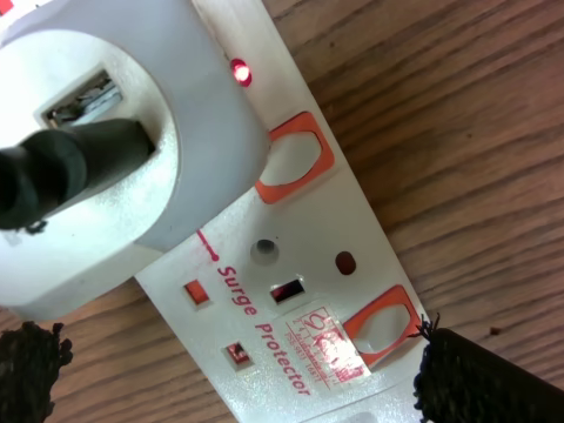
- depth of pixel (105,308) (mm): 132
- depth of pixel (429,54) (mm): 111
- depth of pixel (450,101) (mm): 115
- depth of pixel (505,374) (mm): 74
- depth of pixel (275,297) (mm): 103
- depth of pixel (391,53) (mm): 110
